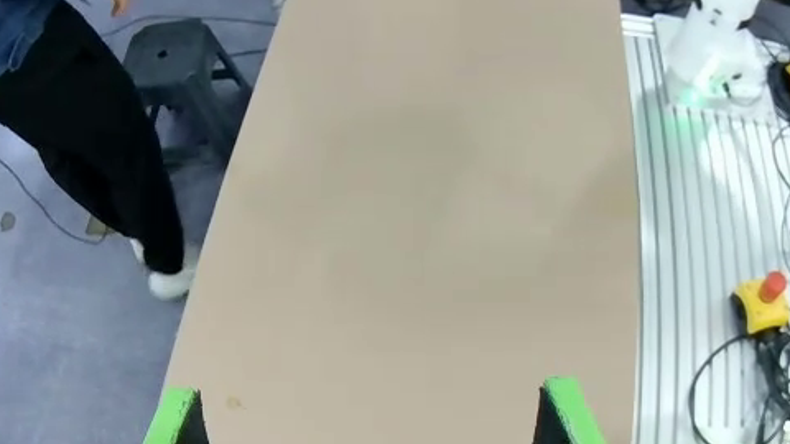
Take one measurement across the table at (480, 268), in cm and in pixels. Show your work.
Real size ~ 60.2 cm
Edge pixels: (200, 267), (640, 269)
Size in the image = sqrt((640 - 200)**2 + (269 - 267)**2) = 440 px
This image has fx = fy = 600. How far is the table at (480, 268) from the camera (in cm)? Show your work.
Depth = focal length * real size / size in the image = 600 * 60.2 / 440 = 82.1 cm
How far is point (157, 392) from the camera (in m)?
1.659
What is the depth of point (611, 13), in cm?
94.1
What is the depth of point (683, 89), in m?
1.007
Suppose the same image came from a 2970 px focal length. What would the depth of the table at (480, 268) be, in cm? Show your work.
Depth = focal length * real size / size in the image = 2970 * 60.2 / 440 = 406.4 cm
